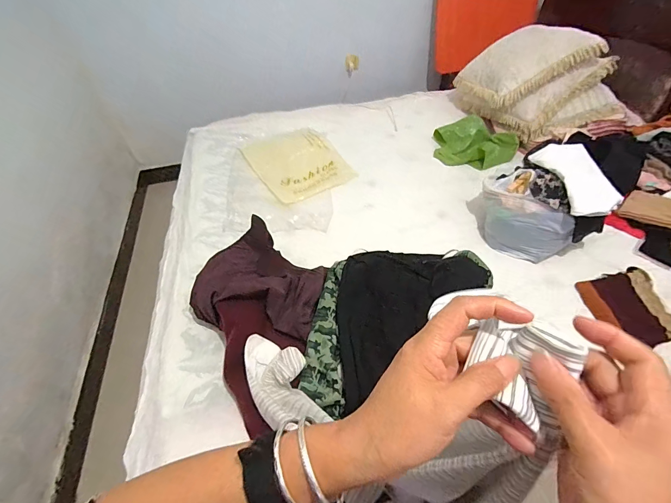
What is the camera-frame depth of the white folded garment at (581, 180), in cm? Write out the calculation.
Opposite edges: (549, 144), (604, 215)
Real size across the line of sight: about 26.4 cm
Apparent size = sqrt((604 - 549)^2 + (215 - 144)^2) = 90 px
Focal length: about 350 px
Depth = focal length * real size / apparent size = 350 * 26.4 / 90 = 102.7 cm
